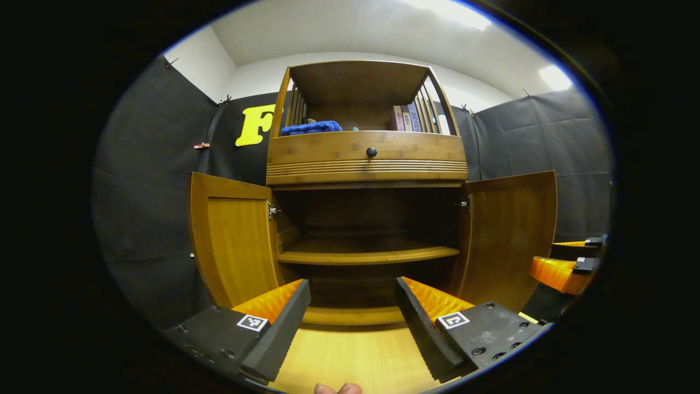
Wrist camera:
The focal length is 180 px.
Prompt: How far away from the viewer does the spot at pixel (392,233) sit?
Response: 76.8 centimetres

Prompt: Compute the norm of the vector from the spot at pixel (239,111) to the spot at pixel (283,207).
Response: 93.4 centimetres

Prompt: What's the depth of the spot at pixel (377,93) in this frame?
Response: 73.5 centimetres

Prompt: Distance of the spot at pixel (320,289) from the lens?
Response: 73.3 centimetres

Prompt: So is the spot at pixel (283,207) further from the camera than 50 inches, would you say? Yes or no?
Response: No

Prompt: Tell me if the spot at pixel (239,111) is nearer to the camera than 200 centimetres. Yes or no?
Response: Yes

